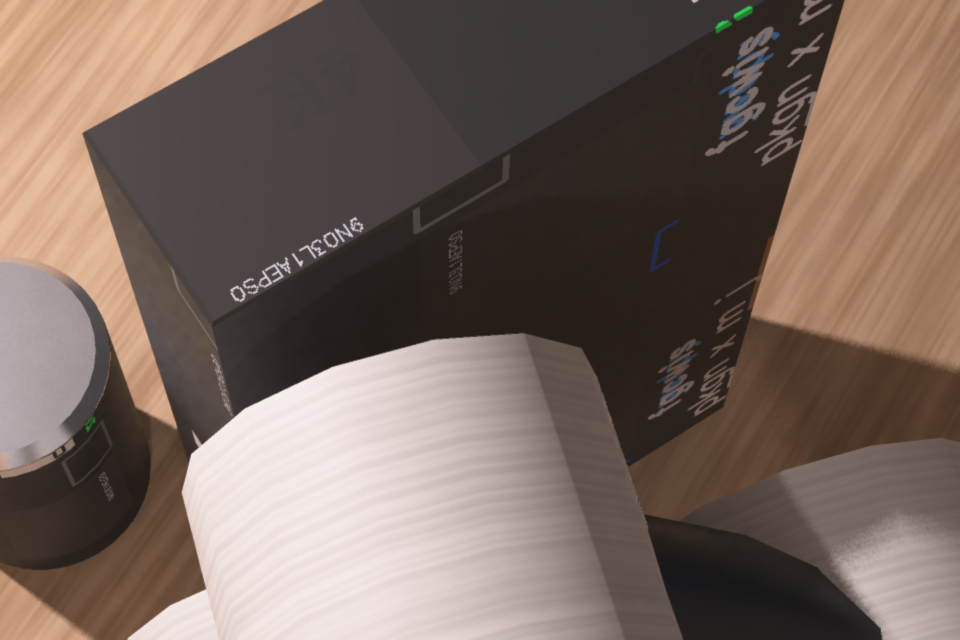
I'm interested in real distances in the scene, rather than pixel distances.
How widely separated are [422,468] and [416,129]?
3.22 inches

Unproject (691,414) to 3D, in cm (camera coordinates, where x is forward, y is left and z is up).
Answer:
(79.0, -7.6, -3.4)

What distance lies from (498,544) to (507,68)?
0.379ft

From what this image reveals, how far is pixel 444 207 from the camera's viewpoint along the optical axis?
513 millimetres

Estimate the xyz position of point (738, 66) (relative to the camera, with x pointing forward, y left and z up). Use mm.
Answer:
(549, -64, 63)

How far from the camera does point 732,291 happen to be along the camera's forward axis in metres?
0.70

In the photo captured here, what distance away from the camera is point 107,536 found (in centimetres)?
77.2

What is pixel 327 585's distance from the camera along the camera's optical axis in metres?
0.48

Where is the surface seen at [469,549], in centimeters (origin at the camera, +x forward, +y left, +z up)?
(47.5, 0.2, -4.9)

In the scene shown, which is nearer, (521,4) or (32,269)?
(521,4)

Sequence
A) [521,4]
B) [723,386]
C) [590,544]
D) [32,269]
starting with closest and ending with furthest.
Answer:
[590,544]
[521,4]
[32,269]
[723,386]

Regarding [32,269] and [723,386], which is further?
[723,386]

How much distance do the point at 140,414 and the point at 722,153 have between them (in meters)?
0.30

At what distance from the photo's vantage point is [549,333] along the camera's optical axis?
2.062ft

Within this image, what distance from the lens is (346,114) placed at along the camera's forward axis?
1.683ft

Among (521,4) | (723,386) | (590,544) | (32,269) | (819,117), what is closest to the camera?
(590,544)

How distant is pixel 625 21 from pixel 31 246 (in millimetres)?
372

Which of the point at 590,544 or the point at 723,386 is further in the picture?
the point at 723,386

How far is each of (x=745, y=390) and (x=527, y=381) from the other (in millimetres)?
323

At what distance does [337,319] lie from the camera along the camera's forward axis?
1.739ft

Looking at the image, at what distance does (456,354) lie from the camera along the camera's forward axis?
49.6 centimetres

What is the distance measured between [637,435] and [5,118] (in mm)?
279

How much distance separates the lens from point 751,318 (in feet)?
2.70
